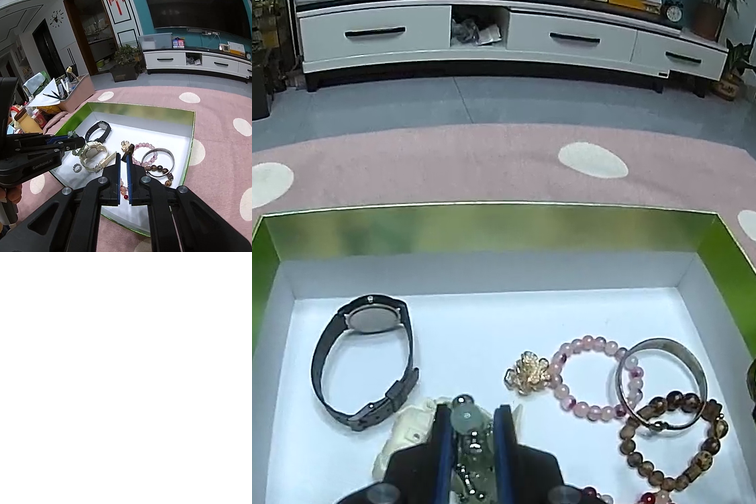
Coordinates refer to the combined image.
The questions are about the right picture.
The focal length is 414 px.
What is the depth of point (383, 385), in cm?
22.2
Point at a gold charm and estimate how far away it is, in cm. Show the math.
Position in the image: (528, 371)
Edges: (515, 392), (545, 359)
Size in pixels = √((545 - 515)² + (392 - 359)²) = 45 px
Real size ≈ 2.5 cm
Distance from the camera = focal length × real size / size in pixels = 414 × 2.5 / 45 = 23.0 cm
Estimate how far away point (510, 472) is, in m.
0.089
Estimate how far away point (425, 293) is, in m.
0.259
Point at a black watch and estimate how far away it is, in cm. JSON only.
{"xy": [364, 369], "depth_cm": 22.7}
